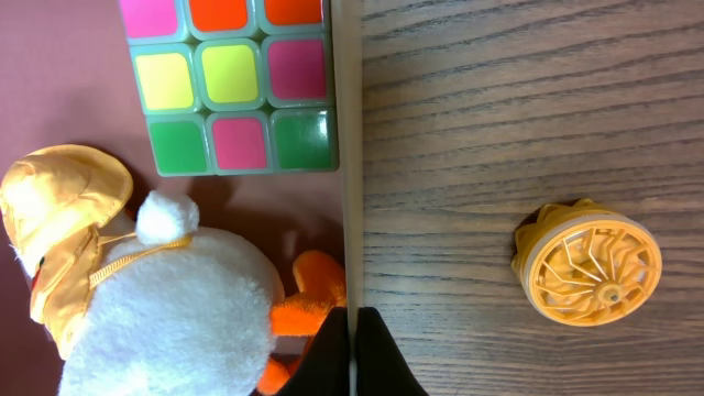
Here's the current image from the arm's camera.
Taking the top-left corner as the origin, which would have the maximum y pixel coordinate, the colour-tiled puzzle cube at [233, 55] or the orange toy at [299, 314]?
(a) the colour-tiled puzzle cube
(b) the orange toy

b

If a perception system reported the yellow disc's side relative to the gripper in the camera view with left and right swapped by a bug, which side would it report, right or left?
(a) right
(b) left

b

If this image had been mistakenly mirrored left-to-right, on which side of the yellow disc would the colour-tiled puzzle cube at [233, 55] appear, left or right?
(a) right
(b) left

a

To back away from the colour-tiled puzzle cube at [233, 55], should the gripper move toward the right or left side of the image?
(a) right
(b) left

a

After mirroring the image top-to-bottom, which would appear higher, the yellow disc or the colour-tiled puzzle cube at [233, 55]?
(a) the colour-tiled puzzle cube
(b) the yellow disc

b

